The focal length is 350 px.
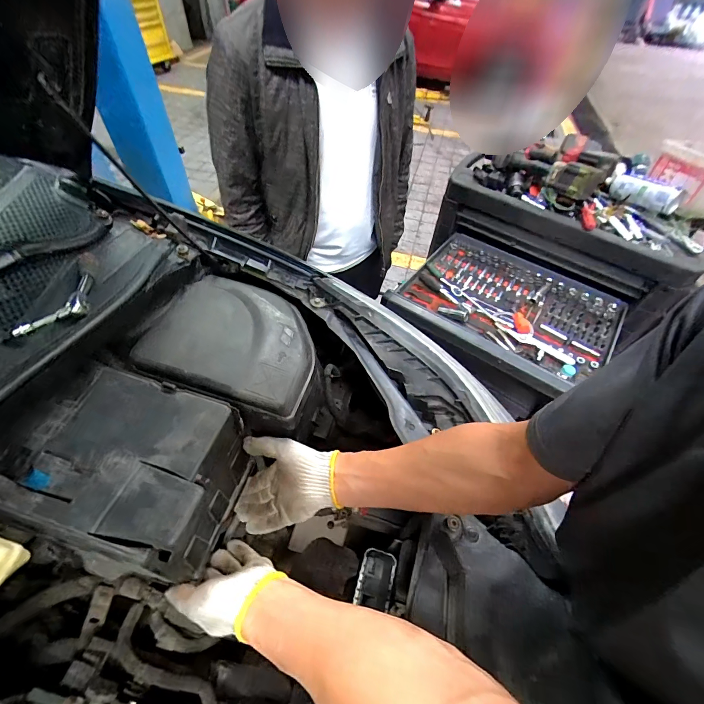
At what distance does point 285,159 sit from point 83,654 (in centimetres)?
90.0

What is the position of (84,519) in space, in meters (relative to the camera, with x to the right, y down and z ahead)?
(-0.276, 0.173, 0.356)

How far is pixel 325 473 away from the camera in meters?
0.473

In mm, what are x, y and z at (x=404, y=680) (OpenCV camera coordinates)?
(41, 261, 274)

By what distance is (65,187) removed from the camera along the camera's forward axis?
1.823 feet

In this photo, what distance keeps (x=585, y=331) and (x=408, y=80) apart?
74.7 centimetres

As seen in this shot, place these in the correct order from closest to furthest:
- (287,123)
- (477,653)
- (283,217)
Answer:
1. (477,653)
2. (287,123)
3. (283,217)

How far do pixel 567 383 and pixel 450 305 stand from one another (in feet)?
1.111

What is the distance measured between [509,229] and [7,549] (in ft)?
3.812

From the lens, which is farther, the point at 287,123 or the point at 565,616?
the point at 287,123

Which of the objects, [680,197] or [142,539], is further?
[680,197]

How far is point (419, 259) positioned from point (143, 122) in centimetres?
165.0

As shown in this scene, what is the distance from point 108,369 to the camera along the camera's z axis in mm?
466

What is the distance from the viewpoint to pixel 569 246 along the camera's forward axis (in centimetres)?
93.6

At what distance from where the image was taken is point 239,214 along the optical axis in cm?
84.3

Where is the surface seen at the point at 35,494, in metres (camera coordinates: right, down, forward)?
(-0.341, 0.153, 0.371)

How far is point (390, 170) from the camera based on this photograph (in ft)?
2.866

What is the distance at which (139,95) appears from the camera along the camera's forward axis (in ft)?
5.078

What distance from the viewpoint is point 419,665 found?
28.1 cm

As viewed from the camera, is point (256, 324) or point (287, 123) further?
point (287, 123)

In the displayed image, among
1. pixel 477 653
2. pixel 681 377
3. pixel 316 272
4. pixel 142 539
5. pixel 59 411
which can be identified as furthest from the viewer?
pixel 316 272

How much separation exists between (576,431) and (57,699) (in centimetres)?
64.5

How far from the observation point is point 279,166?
2.544ft
